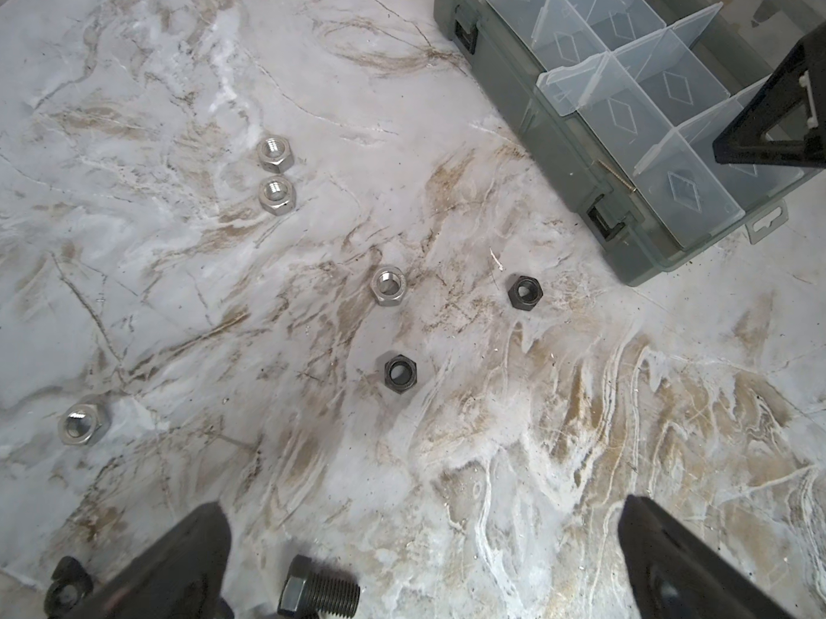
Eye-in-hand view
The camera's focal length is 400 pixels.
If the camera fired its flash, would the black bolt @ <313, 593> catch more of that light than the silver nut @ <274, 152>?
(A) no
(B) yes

B

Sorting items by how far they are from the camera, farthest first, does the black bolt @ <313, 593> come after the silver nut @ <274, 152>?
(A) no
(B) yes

B

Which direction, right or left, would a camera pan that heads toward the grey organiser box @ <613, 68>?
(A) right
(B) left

A

